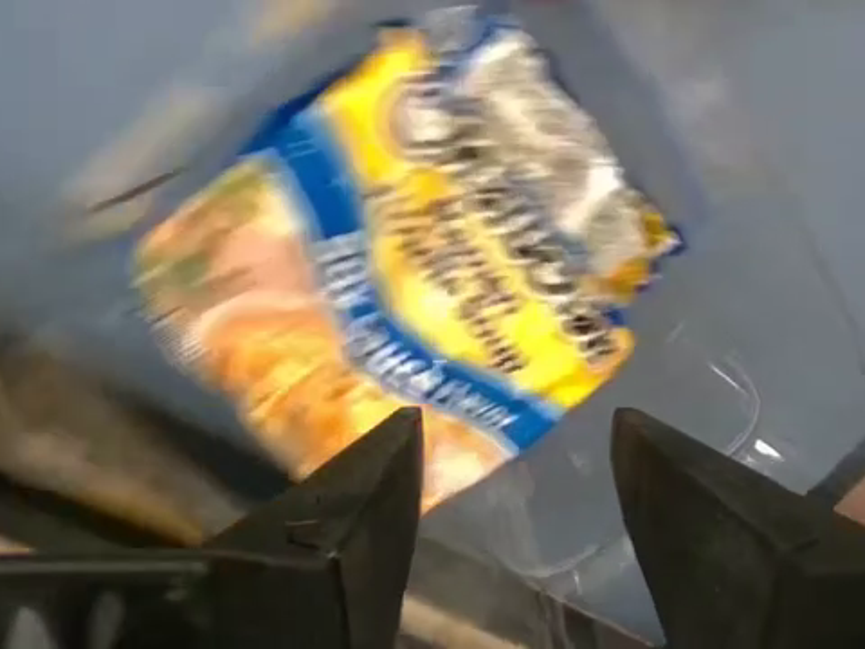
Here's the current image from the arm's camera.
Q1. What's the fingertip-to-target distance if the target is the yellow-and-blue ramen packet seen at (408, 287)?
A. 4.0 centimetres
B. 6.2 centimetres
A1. B.

